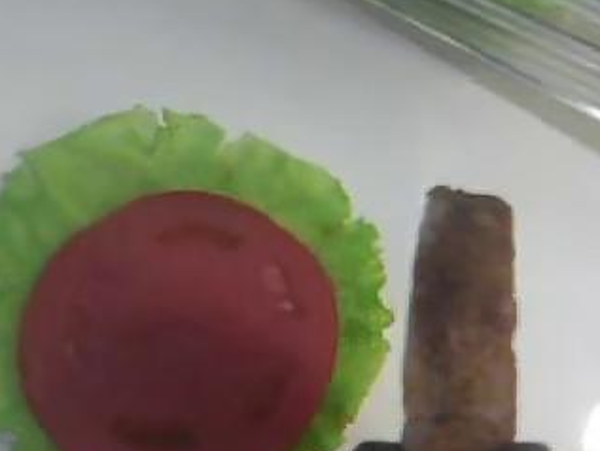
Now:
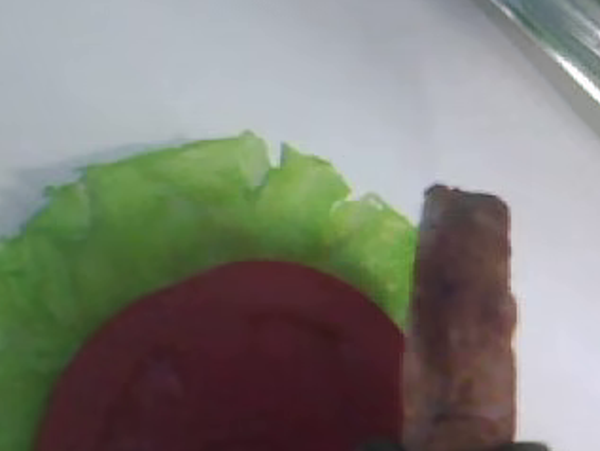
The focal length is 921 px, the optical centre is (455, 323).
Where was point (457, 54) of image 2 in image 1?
[307, 20]
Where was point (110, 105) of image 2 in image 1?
[45, 113]
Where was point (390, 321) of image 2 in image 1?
[272, 221]
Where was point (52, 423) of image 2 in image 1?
[28, 333]
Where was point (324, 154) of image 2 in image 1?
[214, 117]
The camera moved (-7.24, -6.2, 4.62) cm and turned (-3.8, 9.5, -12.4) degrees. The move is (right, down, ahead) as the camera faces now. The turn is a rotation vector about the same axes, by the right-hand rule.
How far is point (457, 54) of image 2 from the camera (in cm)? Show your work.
In image 1: (307, 20)
Lens distortion: small
With the camera's turn undone = (307, 20) rotated by (3.8, -9.5, 12.4) degrees = (221, -105)
Disparity in x = 221 − 457 = -236 px
Pixels from centre = 221 − 455 = -234 px
Depth = (focal length × move right − pixels from centre × move ahead) ÷ disparity = (921 × (-7.24) − (-234) × 4.62) ÷ (-236) = (-6668.04 − (-1081.08)) ÷ (-236) = -5586.96 ÷ (-236) = 23.7 cm
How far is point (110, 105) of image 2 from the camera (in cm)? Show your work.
In image 1: (45, 113)
Lens distortion: small
With the camera's turn undone = (45, 113) rotated by (3.8, -9.5, 12.4) degrees = (-94, -86)
Disparity in x = -94 − 110 = -204 px
Pixels from centre = -94 − 455 = -549 px
Depth = (focal length × move right − pixels from centre × move ahead) ÷ disparity = (921 × (-7.24) − (-549) × 4.62) ÷ (-204) = (-6668.04 − (-2536.38)) ÷ (-204) = -4131.66 ÷ (-204) = 20.3 cm
